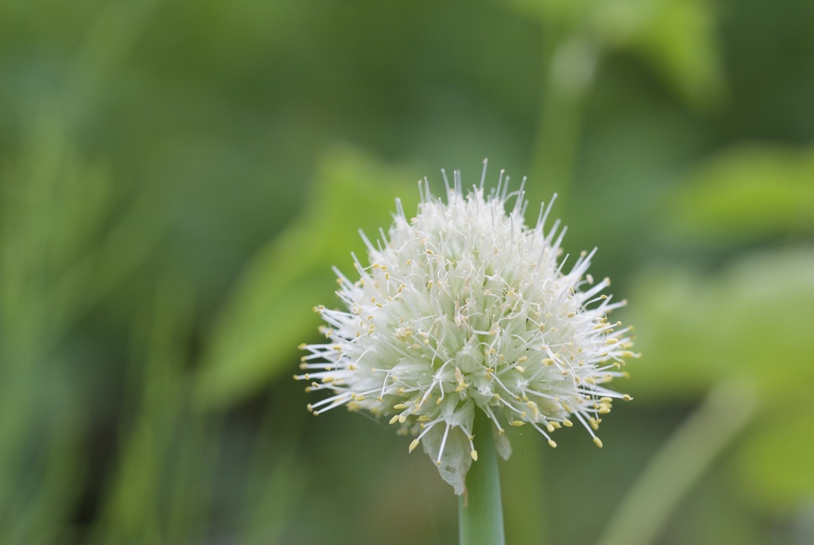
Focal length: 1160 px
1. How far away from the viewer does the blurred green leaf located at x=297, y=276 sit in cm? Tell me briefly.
Around 27.1 centimeters.
